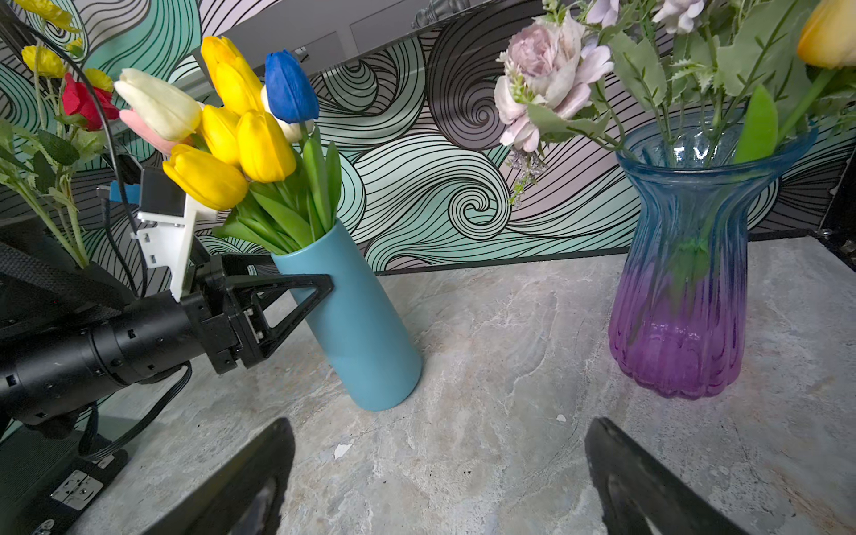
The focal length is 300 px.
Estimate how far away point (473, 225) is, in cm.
56.2
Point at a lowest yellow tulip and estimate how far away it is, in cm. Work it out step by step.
Position in the image: (209, 179)
Edge pixels: (194, 198), (216, 158)
Size in pixels = √((216 − 194)² + (198 − 158)²) = 46 px
Actual size ≈ 3.0 cm
Depth = focal length × actual size ÷ size in pixels = 300 × 3.0 ÷ 46 = 19.6 cm
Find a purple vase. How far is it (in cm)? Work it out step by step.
Position in the image: (679, 309)
Edge pixels: (700, 397), (716, 145)
Size in pixels = √((716 − 700)² + (397 − 145)²) = 253 px
Actual size ≈ 20.6 cm
Depth = focal length × actual size ÷ size in pixels = 300 × 20.6 ÷ 253 = 24.4 cm
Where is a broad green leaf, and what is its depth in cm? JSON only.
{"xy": [756, 143], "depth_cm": 16.7}
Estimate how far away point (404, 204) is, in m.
0.572
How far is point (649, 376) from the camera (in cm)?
29.2
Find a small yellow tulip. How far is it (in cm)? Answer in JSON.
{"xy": [269, 164], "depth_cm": 22.3}
